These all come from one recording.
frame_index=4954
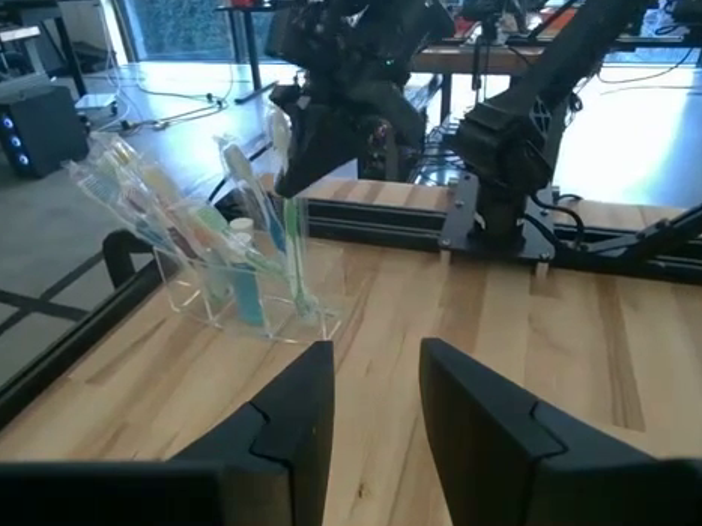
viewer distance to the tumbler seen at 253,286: 17.9 inches
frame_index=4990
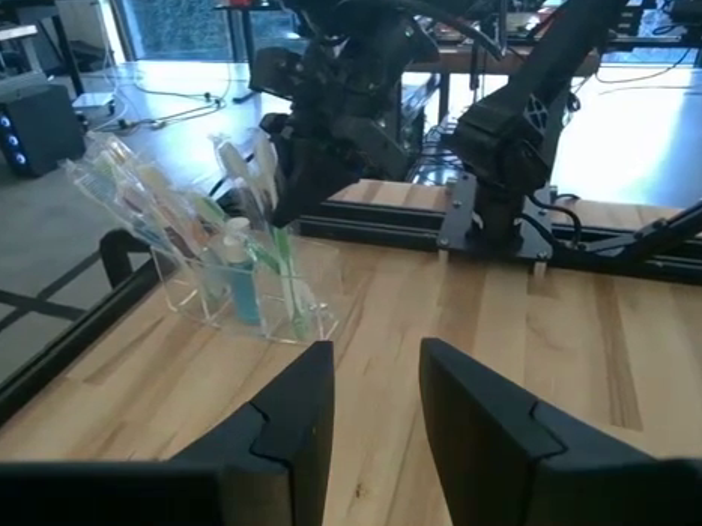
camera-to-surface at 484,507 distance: 2.9 inches
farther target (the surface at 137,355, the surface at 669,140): the surface at 669,140
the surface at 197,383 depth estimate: 16.7 inches
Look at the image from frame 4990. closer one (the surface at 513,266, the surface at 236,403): the surface at 236,403
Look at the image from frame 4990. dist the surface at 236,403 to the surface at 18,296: 80.6 inches
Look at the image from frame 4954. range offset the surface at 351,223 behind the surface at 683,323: 6.7 inches
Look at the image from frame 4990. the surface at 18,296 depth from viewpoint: 78.2 inches
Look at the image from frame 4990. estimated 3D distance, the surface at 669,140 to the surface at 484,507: 143.4 inches
